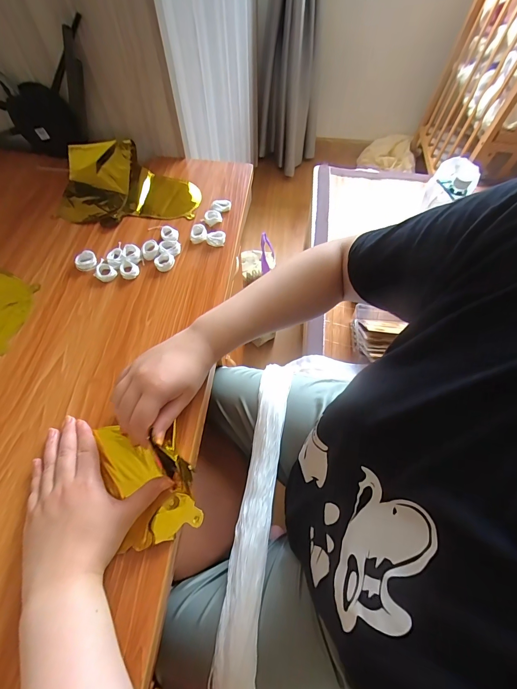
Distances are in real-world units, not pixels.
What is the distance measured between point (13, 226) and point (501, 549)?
72.5cm

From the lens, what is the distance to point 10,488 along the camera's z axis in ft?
1.130

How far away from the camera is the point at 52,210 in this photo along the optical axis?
551 millimetres

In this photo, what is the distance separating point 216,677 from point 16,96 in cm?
96.2

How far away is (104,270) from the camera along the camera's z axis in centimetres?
48.7

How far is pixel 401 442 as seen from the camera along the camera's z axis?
0.246 m

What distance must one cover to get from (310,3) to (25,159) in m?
1.455

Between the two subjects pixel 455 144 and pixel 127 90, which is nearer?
pixel 127 90

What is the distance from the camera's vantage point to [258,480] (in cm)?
53.9

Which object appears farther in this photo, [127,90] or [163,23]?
[127,90]

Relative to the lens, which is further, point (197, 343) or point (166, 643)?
point (166, 643)

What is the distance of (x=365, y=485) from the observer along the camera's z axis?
0.981 feet

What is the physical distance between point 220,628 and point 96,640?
0.287 meters

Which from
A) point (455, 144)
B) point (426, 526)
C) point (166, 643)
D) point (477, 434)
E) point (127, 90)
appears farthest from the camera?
point (455, 144)

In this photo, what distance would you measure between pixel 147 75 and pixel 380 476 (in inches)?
26.72

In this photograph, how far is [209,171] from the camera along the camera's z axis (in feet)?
1.980

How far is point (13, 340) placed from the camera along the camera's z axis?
1.407 ft

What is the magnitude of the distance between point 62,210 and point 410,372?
1.994 ft

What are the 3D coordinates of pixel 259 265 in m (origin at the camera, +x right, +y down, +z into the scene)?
(0.003, -0.304, 1.222)

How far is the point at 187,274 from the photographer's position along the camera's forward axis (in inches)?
19.18

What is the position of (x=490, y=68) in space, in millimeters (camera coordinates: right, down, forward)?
(772, -921, 1056)

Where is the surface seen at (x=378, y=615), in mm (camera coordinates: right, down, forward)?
(83, 188, 219)

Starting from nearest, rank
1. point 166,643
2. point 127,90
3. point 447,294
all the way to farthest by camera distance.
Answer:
point 447,294 < point 166,643 < point 127,90
